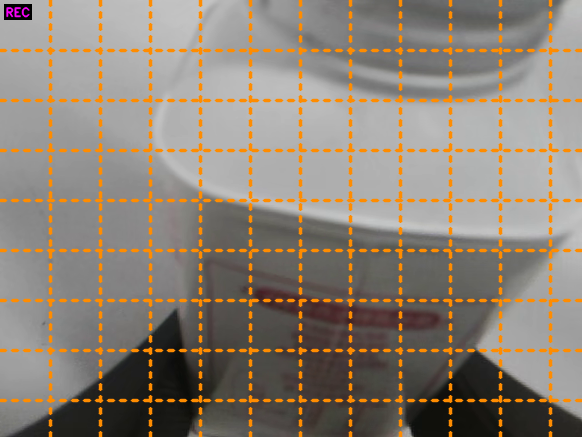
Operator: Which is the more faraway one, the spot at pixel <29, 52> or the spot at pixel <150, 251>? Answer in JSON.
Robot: {"estimate": "spot at pixel <29, 52>"}
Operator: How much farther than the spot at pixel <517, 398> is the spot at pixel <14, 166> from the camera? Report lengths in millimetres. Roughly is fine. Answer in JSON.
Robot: {"estimate_mm": 83}
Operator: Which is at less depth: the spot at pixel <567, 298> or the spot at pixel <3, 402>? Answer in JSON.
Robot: {"estimate": "spot at pixel <3, 402>"}
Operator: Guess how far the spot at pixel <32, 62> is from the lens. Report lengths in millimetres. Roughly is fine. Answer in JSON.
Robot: {"estimate_mm": 205}
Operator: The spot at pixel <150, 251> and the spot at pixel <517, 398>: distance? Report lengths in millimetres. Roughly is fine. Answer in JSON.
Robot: {"estimate_mm": 109}
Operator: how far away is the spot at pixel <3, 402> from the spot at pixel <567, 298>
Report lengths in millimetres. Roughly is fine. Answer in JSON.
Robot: {"estimate_mm": 172}
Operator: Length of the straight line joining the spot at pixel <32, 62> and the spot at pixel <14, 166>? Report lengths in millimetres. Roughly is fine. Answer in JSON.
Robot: {"estimate_mm": 72}
